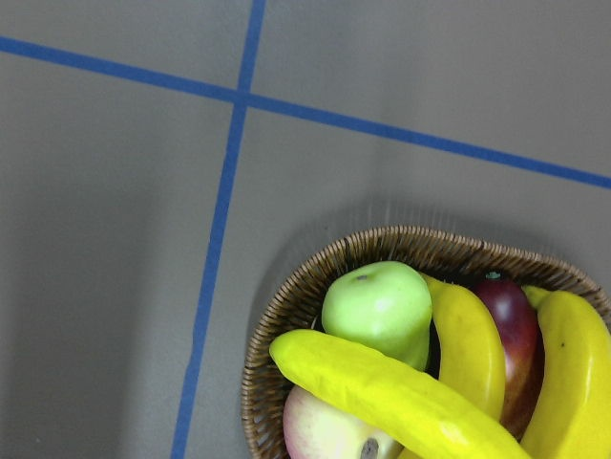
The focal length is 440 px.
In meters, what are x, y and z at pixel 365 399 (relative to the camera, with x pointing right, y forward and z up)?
(0.033, 0.243, -0.094)

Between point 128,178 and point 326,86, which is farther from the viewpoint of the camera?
point 326,86

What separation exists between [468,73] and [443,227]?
0.127 meters

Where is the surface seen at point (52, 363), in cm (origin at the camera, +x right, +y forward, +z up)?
(-18.1, 31.4, -9.7)

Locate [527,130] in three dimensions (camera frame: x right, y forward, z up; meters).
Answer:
(0.186, 0.370, 0.082)

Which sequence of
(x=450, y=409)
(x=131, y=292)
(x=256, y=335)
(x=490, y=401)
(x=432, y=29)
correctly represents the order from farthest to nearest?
(x=432, y=29) → (x=131, y=292) → (x=256, y=335) → (x=490, y=401) → (x=450, y=409)

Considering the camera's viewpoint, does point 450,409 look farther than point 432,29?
No

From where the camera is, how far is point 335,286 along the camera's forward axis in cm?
29.7

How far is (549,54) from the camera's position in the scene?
37.1cm

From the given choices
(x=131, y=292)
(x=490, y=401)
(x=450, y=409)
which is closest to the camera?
(x=450, y=409)

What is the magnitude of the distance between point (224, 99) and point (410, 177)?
0.157m

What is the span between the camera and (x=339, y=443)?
0.269 m

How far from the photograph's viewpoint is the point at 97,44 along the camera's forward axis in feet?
1.022

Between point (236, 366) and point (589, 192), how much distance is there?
332 millimetres

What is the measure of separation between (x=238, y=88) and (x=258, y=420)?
0.238m

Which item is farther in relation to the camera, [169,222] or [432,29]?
[432,29]

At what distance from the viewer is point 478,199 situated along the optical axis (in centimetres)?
36.5

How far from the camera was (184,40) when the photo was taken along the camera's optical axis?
321 mm

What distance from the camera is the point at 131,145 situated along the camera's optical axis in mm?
318

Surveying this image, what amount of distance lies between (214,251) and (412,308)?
0.150m

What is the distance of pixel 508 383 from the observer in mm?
280

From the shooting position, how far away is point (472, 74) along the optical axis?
360 mm

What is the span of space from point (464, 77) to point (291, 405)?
285 mm
